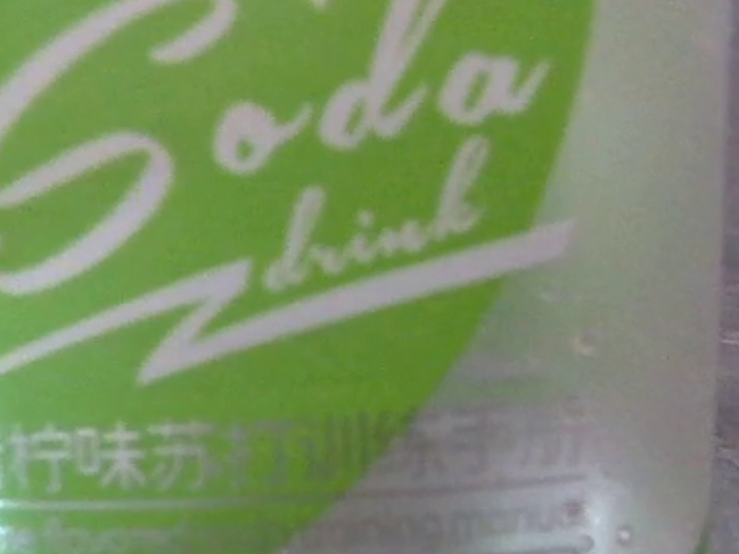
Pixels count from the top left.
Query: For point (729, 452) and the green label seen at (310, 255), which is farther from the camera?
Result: point (729, 452)
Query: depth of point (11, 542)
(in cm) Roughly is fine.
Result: 5 cm
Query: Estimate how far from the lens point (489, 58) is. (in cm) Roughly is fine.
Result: 5 cm
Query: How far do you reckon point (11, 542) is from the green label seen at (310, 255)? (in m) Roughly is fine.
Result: 0.03 m
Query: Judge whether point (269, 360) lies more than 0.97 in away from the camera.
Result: yes
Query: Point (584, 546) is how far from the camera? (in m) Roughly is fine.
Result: 0.05 m
